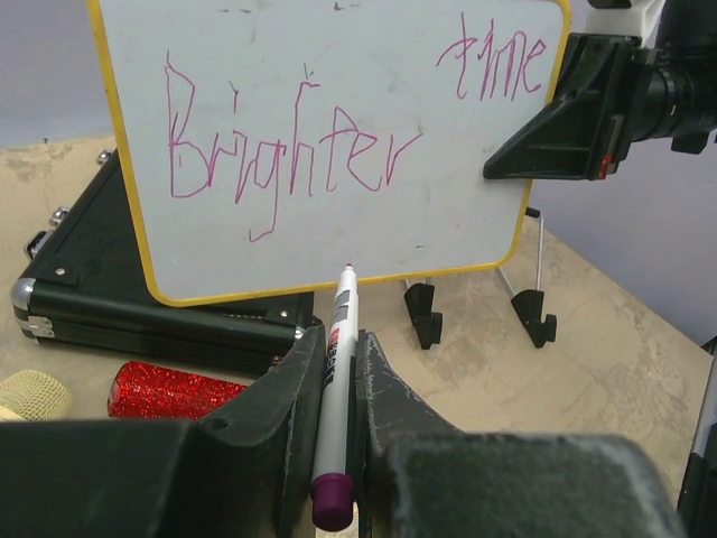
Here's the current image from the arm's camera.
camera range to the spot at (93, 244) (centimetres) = 32.3
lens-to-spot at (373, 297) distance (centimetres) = 46.8
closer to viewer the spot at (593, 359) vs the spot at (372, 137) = spot at (372, 137)
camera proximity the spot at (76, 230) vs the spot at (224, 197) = spot at (224, 197)
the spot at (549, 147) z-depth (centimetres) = 33.1
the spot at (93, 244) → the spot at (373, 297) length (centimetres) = 26.1
